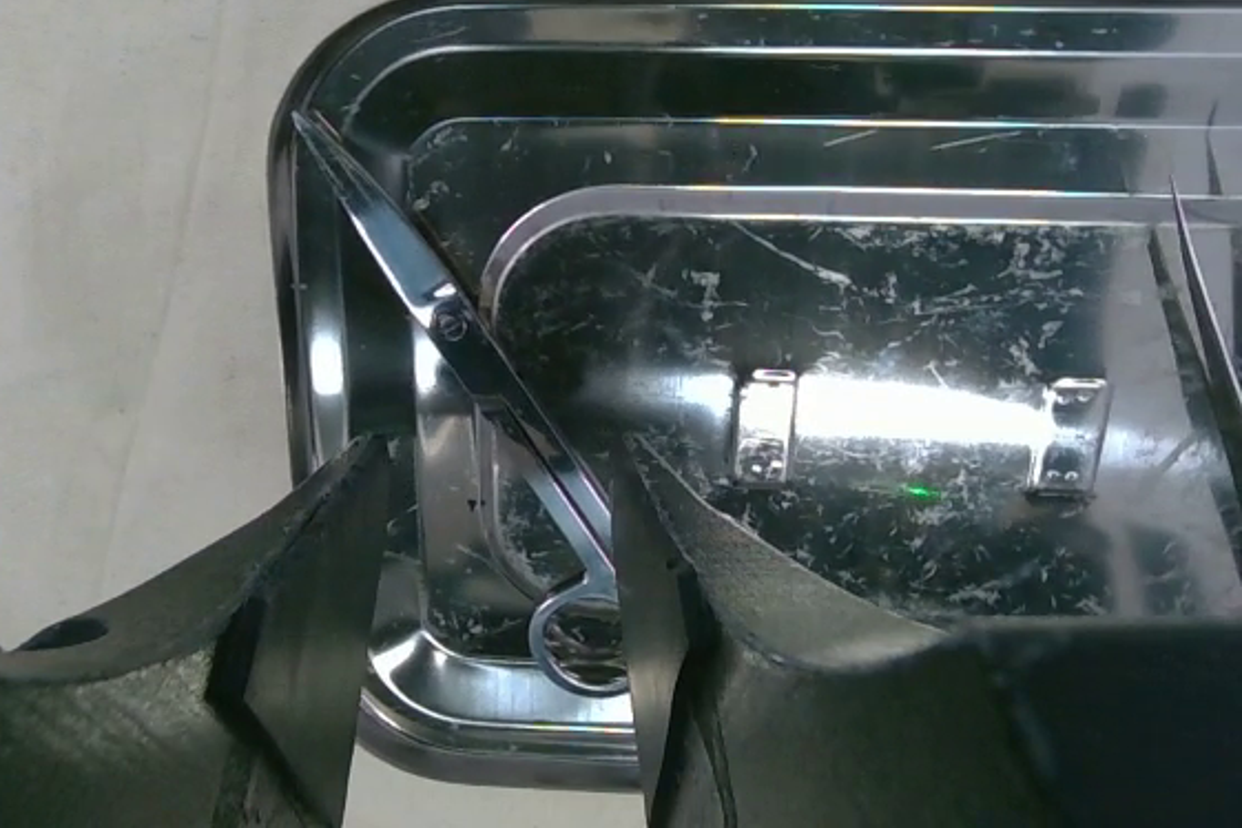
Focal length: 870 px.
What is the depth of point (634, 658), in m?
0.11
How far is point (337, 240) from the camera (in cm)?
16.3
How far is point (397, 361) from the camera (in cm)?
17.1
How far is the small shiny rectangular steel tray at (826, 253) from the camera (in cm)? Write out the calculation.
Real size ≈ 17.5 cm
Opposite edges: (288, 388), (1192, 388)
Apparent size = 1192 - 288 = 904 px
Depth = focal length · real size / apparent size = 870 · 17.5 / 904 = 16.8 cm
